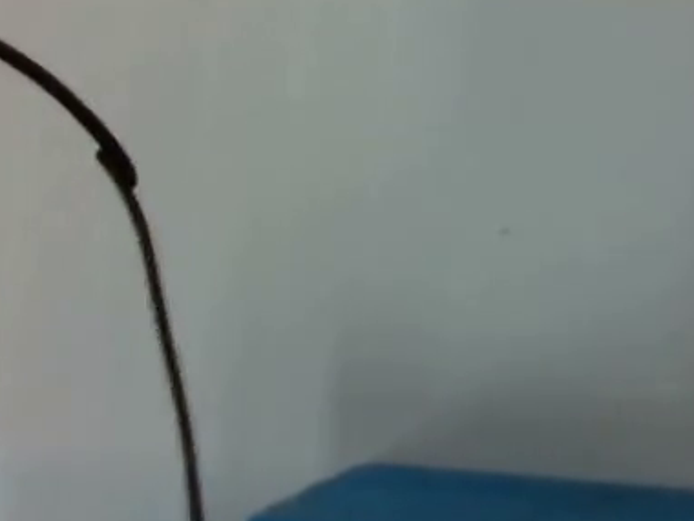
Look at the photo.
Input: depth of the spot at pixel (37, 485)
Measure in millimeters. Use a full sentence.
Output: From where the picture was taken, the spot at pixel (37, 485) is about 161 millimeters away.
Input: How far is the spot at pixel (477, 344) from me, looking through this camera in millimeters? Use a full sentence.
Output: The spot at pixel (477, 344) appears at a camera distance of 148 millimeters.
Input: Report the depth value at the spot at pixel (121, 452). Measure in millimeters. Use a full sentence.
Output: The distance between the lens and the spot at pixel (121, 452) is 158 millimeters.
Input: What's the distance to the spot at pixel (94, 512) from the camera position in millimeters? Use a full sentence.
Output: The depth at the spot at pixel (94, 512) is 158 millimeters.
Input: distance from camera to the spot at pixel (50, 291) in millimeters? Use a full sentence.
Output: The estimated depth of the spot at pixel (50, 291) from the camera is 163 millimeters.
